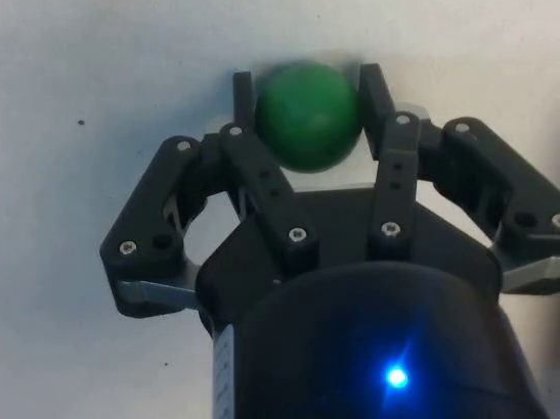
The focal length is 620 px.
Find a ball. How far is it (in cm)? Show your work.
Pixel: (306, 117)
Edges: (308, 61), (308, 172)
Span in the image = 172 - 61 = 111 px
Real span ≈ 4.4 cm
Distance = focal length · real span / span in the image = 620 · 4.4 / 111 = 24.6 cm
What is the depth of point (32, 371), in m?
0.394
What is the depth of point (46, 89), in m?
0.263
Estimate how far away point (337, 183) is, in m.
0.299
